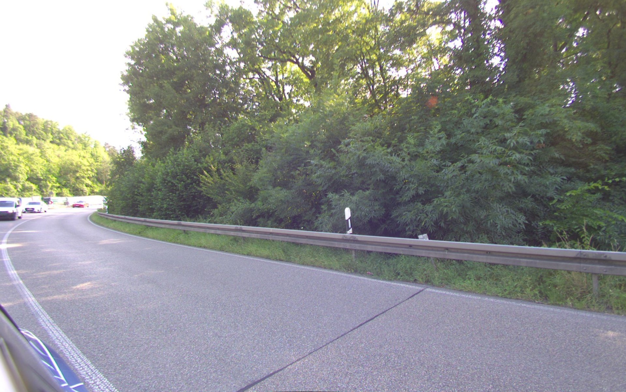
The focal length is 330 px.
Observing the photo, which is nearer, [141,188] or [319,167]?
[319,167]

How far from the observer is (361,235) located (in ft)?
27.2

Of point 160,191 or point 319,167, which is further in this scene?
point 160,191

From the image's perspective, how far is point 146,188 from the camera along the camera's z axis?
65.2 ft

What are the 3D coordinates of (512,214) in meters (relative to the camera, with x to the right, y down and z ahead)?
(4.11, 0.39, 6.55)

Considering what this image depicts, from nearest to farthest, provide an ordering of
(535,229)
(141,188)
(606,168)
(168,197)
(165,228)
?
1. (535,229)
2. (606,168)
3. (165,228)
4. (168,197)
5. (141,188)

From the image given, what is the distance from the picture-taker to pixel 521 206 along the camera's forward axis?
754 cm

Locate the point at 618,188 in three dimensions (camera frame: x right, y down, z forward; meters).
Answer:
(8.06, -0.15, 8.44)

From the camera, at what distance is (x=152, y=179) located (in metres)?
20.2

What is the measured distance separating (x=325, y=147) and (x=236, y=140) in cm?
1212

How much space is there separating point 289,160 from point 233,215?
4746mm

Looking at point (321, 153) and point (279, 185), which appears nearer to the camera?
point (321, 153)

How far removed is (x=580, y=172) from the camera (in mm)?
8693

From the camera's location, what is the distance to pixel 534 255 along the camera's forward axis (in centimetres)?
494

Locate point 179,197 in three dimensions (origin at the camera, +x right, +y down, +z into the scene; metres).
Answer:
(-6.78, 0.14, 17.10)

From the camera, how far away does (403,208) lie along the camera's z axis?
23.8ft

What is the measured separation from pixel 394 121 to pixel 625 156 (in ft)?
21.6

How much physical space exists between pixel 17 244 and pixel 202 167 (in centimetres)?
800

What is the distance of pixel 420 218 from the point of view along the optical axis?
263 inches

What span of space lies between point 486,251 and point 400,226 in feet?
7.82

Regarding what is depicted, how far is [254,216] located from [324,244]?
622 cm

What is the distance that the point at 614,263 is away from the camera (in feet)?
14.4

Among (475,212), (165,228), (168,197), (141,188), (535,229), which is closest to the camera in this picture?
(475,212)
